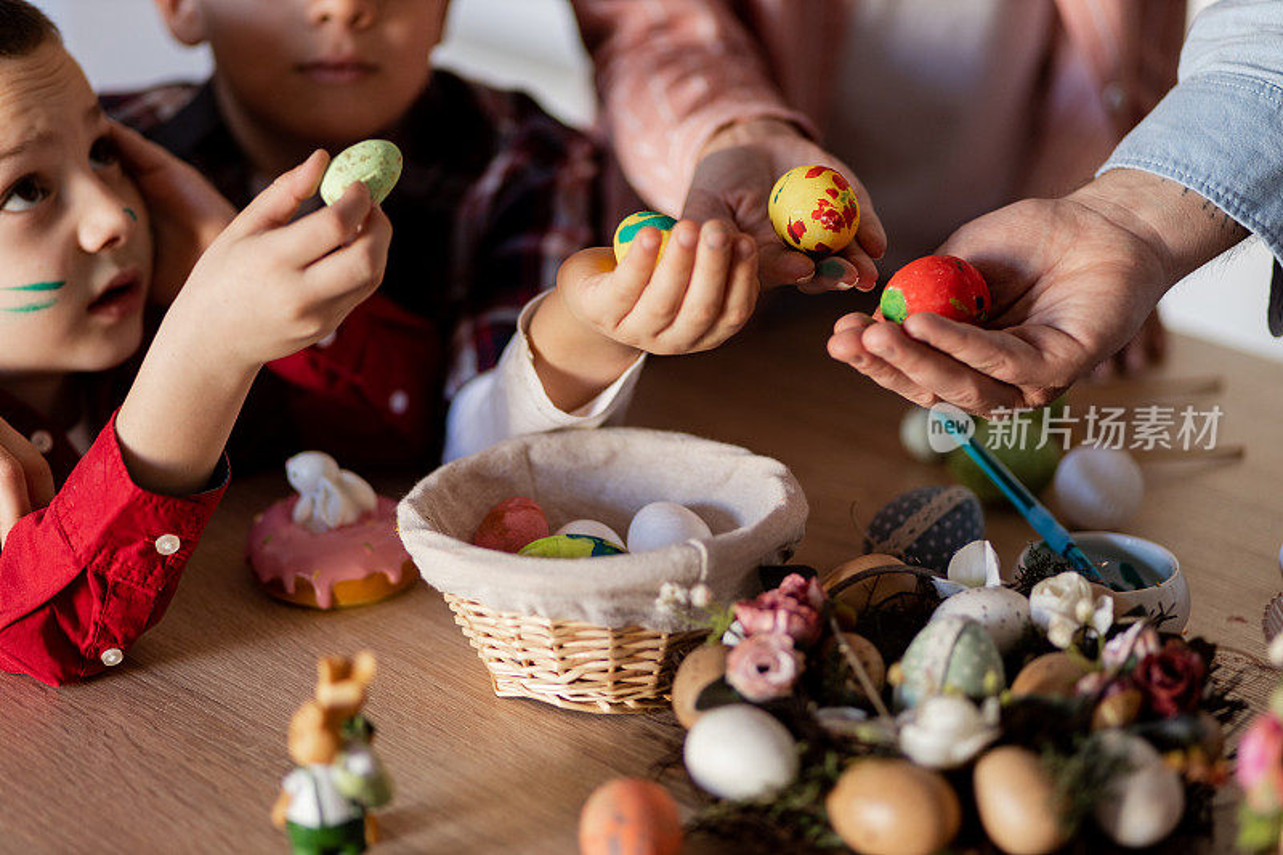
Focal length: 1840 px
(1) Before I do anything, I need to know how wide the rabbit figurine at <332, 765> is.
[1] 0.025 m
[2] 0.040 m
Solution: [2] 0.040 m
(2) Before I do anything, I need to know how wide the basket of eggs at <594, 573> is.
[1] 0.063 m
[2] 0.108 m
[3] 0.037 m
[4] 0.182 m
Solution: [4] 0.182 m
(3) Estimate, in the real 3D scene, the distance from the basket of eggs at <594, 573> to the rabbit figurine at <332, 765>.
[1] 0.065 m
[2] 0.142 m
[3] 0.308 m
Solution: [2] 0.142 m
(4) How far off is the pink frosted donut at <329, 557> from whoever took this picture?
[1] 0.994 m
[2] 1.873 m
Solution: [1] 0.994 m
